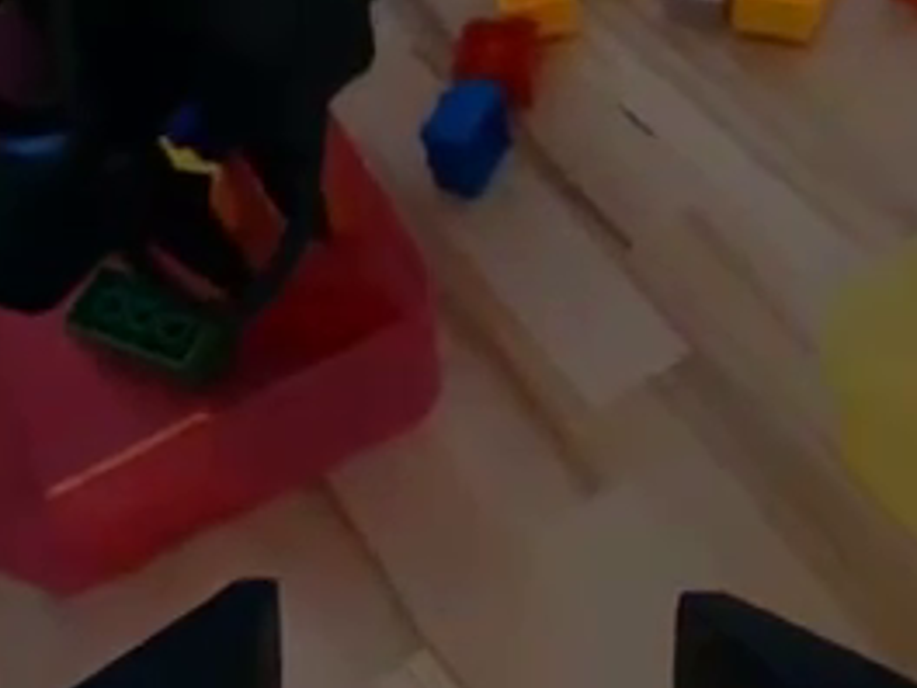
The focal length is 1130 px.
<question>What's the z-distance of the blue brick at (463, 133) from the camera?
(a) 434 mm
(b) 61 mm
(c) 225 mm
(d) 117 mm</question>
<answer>a</answer>
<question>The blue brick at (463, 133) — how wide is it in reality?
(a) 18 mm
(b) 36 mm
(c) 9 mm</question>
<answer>b</answer>
